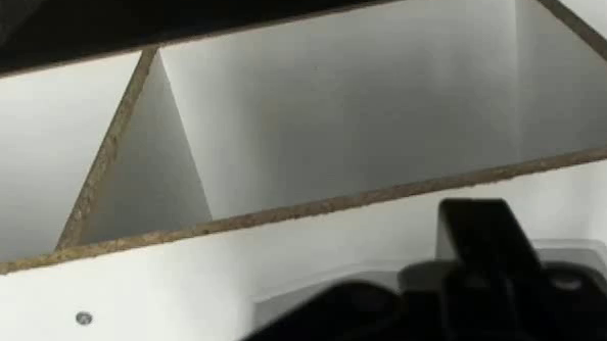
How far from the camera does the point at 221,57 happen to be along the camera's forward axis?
62.1 cm

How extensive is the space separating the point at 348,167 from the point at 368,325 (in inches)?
22.03

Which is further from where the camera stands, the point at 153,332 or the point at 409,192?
the point at 153,332

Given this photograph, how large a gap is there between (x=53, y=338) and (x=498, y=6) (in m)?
0.422

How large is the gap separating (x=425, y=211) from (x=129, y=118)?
9.10 inches

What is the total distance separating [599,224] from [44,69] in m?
0.457

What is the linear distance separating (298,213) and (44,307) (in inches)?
5.11

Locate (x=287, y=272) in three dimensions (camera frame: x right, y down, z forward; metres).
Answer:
(-0.007, 0.048, 0.354)

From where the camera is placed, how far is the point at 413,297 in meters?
0.131

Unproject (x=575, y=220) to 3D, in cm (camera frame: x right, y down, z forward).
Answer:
(12.8, 2.3, 34.5)

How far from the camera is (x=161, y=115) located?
580 millimetres

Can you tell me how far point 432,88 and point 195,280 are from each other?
1.137 feet

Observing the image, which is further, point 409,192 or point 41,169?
point 41,169

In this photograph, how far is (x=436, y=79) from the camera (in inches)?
24.91

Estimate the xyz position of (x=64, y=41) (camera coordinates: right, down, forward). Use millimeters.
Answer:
(-210, -113, 683)

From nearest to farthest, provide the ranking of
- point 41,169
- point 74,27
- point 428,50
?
point 428,50
point 41,169
point 74,27

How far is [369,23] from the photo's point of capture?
61.0 centimetres

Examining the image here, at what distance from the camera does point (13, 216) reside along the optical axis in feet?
2.244

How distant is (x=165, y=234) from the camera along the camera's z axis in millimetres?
352

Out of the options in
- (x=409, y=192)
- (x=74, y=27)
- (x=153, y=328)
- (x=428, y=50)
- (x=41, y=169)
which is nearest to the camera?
(x=409, y=192)

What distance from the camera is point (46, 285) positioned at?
0.355m

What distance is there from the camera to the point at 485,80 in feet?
2.077

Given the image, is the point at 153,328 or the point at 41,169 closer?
the point at 153,328
